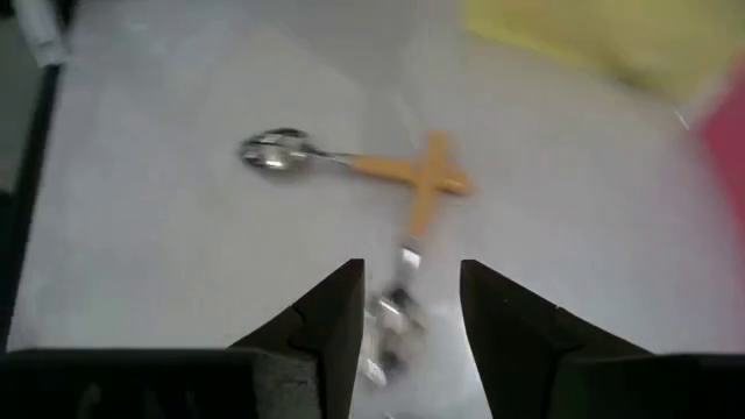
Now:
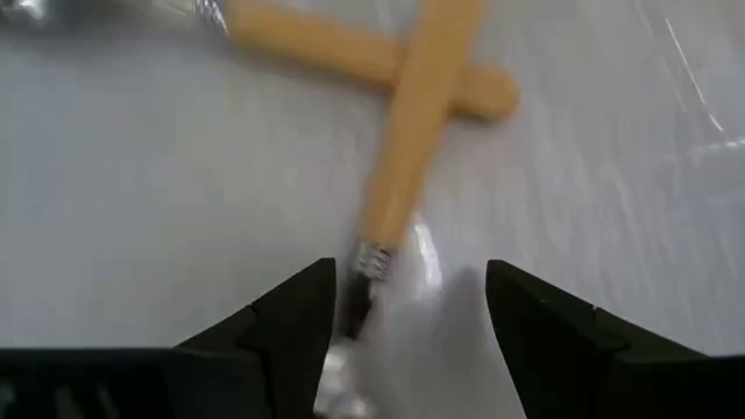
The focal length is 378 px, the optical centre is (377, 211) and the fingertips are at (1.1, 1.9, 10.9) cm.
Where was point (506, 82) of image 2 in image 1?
[468, 175]
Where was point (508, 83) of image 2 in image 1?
[469, 180]
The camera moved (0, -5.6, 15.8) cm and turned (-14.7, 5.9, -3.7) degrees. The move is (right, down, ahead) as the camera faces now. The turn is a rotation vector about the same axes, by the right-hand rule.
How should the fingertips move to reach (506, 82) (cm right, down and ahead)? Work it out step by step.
In image 1: (468, 175)
Lens distortion: small
With the camera's turn undone = (468, 175) rotated by (14.7, -5.9, 3.7) degrees = (437, 79)
Disparity in x = 437 - 506 = -69 px
Pixels from centre = 437 - 377 = 60 px
Depth = (focal length * move right - pixels from centre * move ahead) / disparity = (378 * 0 - 60 * 15.8) / (-69) = (0 - 948) / (-69) = -948 / (-69) = 13.7 cm
Right of the camera = (x - centre x) * depth / focal length = (506 - 377) * 13.7 / 378 = 4.7 cm
Down from the camera = (y - centre y) * depth / focal length = (82 - 211) * 13.7 / 378 = -4.7 cm
From the fingertips = (right, down, depth) - fingertips = (4.7, -4.7, 13.7) - (1.1, 1.9, 10.9) = (3.6, -6.6, 2.8) cm
Between the fingers? no
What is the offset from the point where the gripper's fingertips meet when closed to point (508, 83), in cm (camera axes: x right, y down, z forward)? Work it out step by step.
In image 1: (469, 180)
Lens distortion: small
With the camera's turn undone = (469, 180) rotated by (14.7, -5.9, 3.7) degrees = (437, 85)
Disparity in x = 437 - 508 = -71 px
Pixels from centre = 437 - 377 = 60 px
Depth = (focal length * move right - pixels from centre * move ahead) / disparity = (378 * 0 - 60 * 15.8) / (-71) = (0 - 948) / (-71) = -948 / (-71) = 13.4 cm
Right of the camera = (x - centre x) * depth / focal length = (508 - 377) * 13.4 / 378 = 4.6 cm
Down from the camera = (y - centre y) * depth / focal length = (83 - 211) * 13.4 / 378 = -4.5 cm
From the fingertips = (right, down, depth) - fingertips = (4.6, -4.5, 13.4) - (1.1, 1.9, 10.9) = (3.5, -6.4, 2.5) cm
Between the fingers? no
